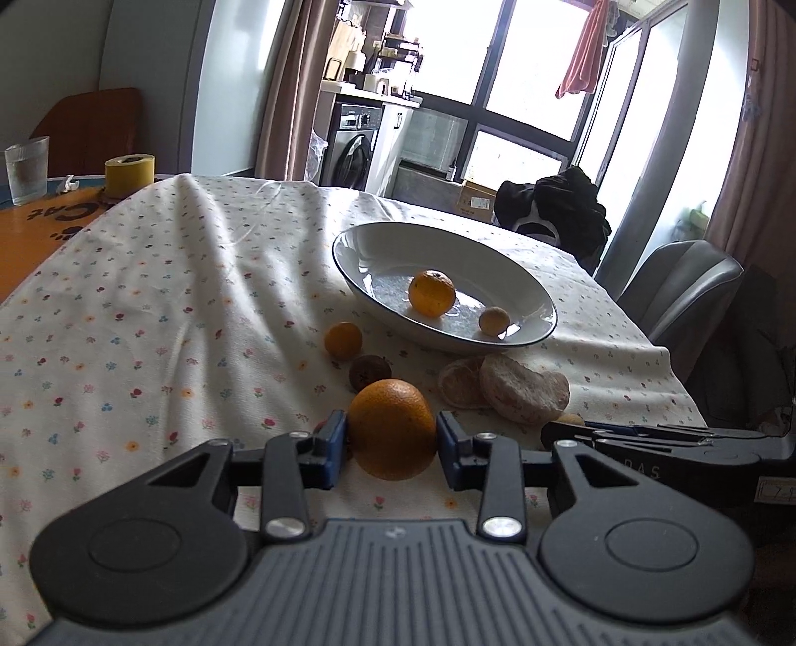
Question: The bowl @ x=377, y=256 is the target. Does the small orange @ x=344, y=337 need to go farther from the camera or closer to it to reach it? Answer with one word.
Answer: farther

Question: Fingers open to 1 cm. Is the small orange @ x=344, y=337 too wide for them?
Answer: yes

